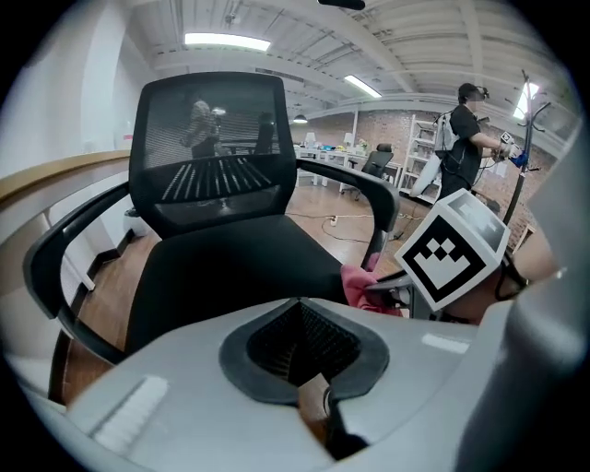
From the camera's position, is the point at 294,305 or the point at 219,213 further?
the point at 219,213

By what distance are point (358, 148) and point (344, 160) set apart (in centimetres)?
52.4

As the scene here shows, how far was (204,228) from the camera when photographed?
0.420m

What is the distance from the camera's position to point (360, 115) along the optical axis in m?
3.593

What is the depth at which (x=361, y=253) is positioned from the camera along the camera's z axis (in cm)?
105.6

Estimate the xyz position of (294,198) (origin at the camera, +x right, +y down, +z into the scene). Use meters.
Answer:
(-0.020, -0.525, 2.124)

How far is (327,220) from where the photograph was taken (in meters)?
1.528

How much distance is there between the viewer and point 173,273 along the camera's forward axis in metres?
0.266

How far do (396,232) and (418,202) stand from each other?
2.348m

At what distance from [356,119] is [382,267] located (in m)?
5.116

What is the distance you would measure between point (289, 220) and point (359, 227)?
117.9 centimetres

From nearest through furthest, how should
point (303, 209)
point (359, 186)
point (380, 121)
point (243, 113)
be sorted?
point (359, 186) → point (243, 113) → point (303, 209) → point (380, 121)

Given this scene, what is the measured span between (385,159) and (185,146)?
277.0 centimetres

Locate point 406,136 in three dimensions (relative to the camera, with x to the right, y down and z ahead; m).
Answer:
(3.051, -2.651, 2.795)

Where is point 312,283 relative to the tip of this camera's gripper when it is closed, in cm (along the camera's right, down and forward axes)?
(2.6, 5.5, 17.4)

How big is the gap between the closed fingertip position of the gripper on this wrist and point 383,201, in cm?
20.3

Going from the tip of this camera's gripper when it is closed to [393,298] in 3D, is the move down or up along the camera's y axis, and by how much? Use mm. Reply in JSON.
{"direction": "down", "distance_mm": 26}

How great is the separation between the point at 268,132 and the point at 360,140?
10.065 feet

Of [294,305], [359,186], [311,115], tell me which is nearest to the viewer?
[294,305]

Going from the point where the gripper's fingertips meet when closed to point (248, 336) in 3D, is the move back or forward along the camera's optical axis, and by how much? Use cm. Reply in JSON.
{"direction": "back", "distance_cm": 5.2}

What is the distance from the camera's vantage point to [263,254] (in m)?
0.351

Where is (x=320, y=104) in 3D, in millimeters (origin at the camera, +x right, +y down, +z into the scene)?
(928, -4853, 4137)

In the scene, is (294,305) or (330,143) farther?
(330,143)

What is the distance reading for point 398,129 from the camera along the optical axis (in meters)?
2.882

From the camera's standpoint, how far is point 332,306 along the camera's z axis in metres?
0.091

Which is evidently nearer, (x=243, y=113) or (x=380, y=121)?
(x=243, y=113)

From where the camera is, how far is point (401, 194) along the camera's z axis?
9.728 ft
